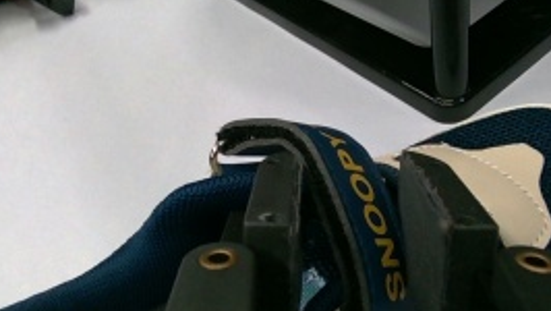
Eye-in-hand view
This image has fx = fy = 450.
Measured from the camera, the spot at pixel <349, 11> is 31cm away.
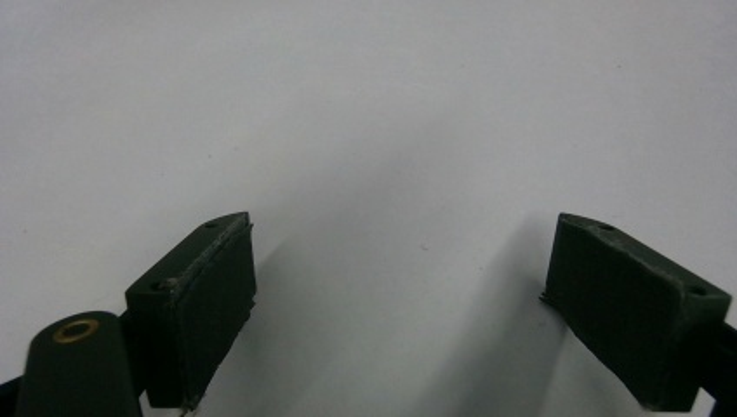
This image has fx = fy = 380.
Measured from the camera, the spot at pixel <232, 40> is 16cm away.
